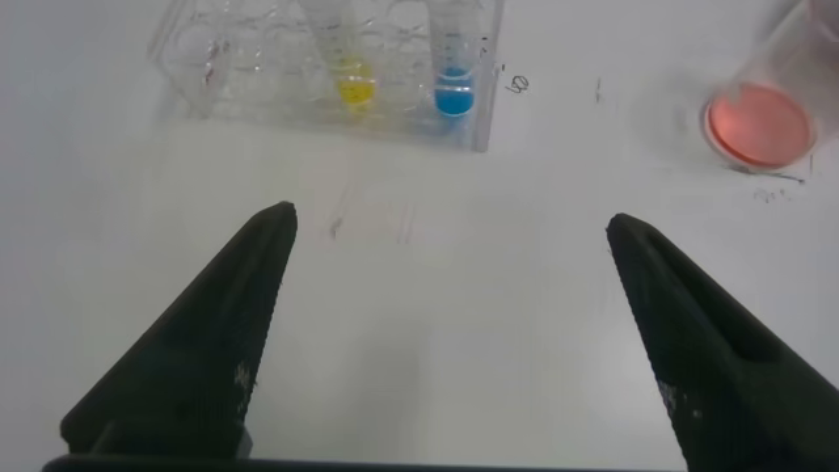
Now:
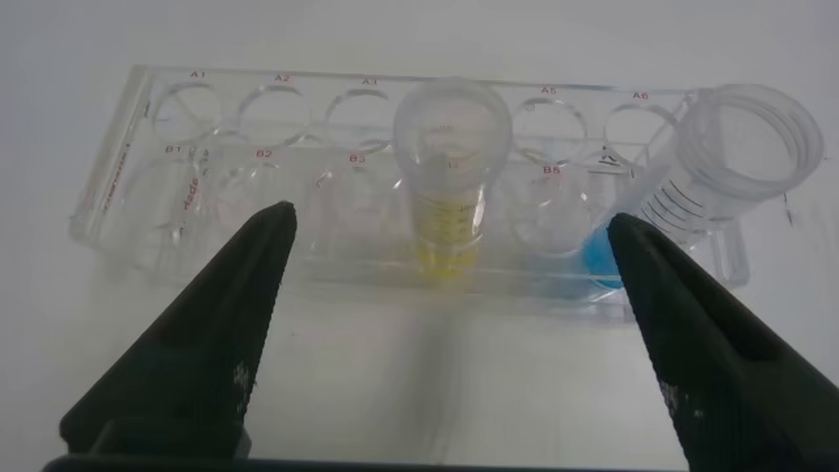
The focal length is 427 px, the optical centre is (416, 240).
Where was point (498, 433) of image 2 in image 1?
[376, 211]
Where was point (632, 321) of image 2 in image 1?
[473, 156]
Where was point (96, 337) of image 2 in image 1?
[148, 149]
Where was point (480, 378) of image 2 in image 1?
[370, 181]
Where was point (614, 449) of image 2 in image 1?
[445, 224]
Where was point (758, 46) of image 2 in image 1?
out of view
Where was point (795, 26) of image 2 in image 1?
out of view
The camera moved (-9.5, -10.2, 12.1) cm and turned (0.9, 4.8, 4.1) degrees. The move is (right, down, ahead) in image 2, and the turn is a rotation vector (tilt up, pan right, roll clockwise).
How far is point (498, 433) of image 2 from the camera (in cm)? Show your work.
Same point in image 1: (376, 211)
Lens distortion: small
Without the rotation = (376, 211) rotated by (-0.9, -4.8, -4.1) degrees = (338, 222)
Parallax in y = 222 - 433 = -211 px
Pixels from centre = 222 - 240 = -18 px
Depth = (focal length × move down - pixels from centre × move ahead) / parallax = (427 × (-10.2) - (-18) × 12.1) / (-211) = (-4355.4 - (-217.8)) / (-211) = -4137.6 / (-211) = 19.6 cm
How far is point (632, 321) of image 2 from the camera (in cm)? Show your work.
Same point in image 1: (473, 156)
Lens distortion: small
Without the rotation = (473, 156) rotated by (-0.9, -4.8, -4.1) degrees = (431, 161)
Parallax in x = 431 - 632 = -201 px
Pixels from centre = 431 - 416 = 15 px
Depth = (focal length × move right - pixels from centre × move ahead) / parallax = (427 × (-9.5) - 15 × 12.1) / (-201) = (-4056.5 - 181.5) / (-201) = -4238 / (-201) = 21.1 cm
